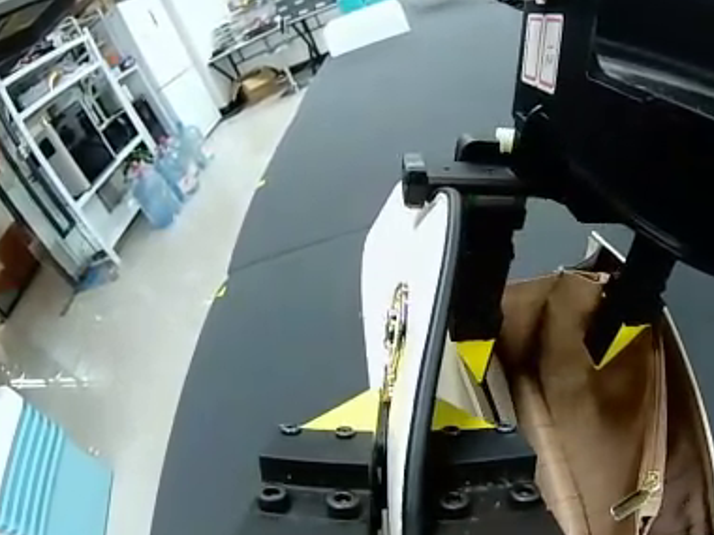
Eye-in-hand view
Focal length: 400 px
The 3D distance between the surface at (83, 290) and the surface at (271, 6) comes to 4.101 metres.
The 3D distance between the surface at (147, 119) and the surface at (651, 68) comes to 4.632 metres.
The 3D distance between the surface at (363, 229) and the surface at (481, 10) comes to 1.208 metres.
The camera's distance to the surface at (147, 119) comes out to 3.718 metres.
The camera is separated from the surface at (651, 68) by 0.066 metres.
